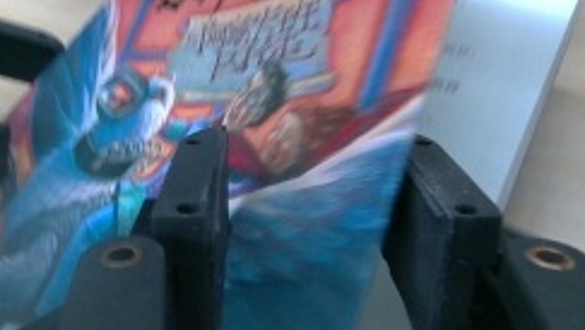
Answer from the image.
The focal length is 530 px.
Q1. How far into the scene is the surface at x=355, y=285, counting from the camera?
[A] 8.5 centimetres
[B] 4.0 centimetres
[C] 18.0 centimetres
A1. [A]

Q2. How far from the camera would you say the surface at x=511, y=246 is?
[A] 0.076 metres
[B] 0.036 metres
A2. [A]

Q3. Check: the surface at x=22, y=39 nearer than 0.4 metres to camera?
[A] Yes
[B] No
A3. [A]

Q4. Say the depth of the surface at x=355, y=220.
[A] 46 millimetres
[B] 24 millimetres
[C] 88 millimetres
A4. [C]

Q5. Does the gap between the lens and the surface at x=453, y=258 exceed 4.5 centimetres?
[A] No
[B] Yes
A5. [B]

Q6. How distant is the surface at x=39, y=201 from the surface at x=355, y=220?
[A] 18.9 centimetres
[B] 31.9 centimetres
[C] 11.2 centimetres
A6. [C]

